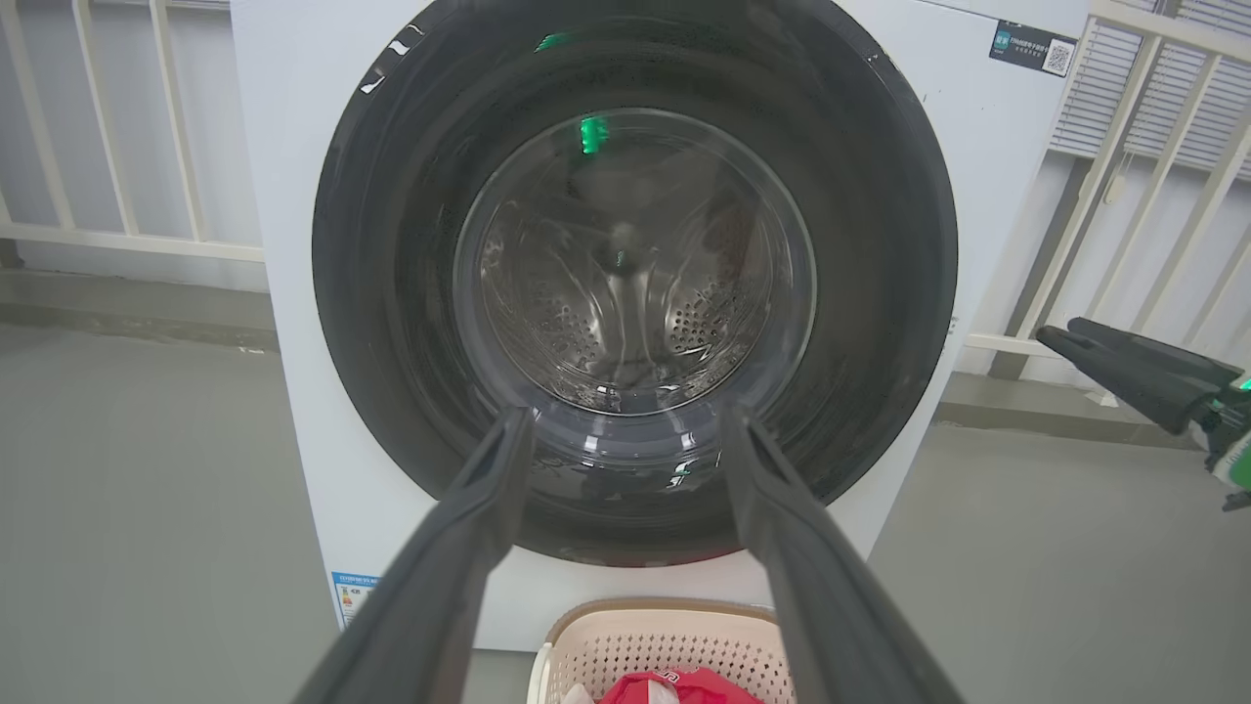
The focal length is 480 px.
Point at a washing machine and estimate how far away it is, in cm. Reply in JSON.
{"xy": [640, 211], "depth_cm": 38.6}
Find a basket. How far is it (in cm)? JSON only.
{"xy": [623, 637], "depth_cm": 50.2}
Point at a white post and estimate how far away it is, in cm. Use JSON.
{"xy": [98, 91], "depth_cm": 95.3}
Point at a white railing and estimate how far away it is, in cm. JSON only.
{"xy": [197, 245], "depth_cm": 110.3}
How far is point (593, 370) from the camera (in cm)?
45.7
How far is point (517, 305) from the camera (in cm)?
42.7
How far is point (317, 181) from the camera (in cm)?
34.7
